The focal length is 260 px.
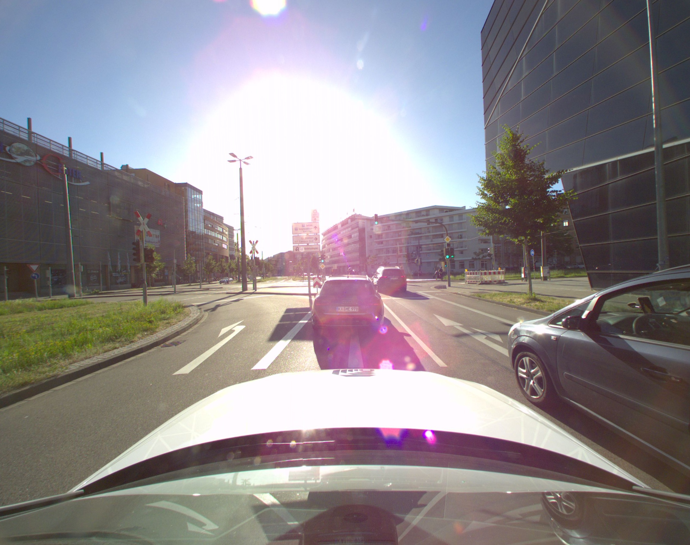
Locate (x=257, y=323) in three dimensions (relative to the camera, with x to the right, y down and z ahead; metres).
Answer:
(-2.92, 1.63, 8.19)

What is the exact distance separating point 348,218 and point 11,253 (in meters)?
47.5

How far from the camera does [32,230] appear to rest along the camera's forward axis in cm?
3682

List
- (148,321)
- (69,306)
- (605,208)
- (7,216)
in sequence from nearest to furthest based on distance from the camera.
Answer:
(148,321), (605,208), (69,306), (7,216)

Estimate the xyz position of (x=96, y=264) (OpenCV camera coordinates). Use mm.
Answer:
(-45174, -1138, 46082)

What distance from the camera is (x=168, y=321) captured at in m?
8.79

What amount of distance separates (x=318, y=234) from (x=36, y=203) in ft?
156

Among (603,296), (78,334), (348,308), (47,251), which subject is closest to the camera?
(603,296)

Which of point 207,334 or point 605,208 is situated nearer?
point 207,334

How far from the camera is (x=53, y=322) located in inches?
370

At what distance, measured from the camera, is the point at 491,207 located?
11.3 m

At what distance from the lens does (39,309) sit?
1539 cm

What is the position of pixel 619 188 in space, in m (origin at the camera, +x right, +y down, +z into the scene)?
(11.86, -3.56, 11.35)

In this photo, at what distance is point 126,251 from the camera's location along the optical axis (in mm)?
52269

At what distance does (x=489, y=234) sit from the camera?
39.4ft

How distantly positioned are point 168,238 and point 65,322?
67.1 meters

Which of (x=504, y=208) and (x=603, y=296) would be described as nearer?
(x=603, y=296)

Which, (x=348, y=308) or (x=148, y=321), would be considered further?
(x=148, y=321)

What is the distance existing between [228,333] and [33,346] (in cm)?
357

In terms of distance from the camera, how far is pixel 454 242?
260ft

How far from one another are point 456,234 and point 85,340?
3284 inches

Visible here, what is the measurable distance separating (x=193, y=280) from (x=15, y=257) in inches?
1695

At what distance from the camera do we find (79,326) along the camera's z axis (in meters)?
8.50
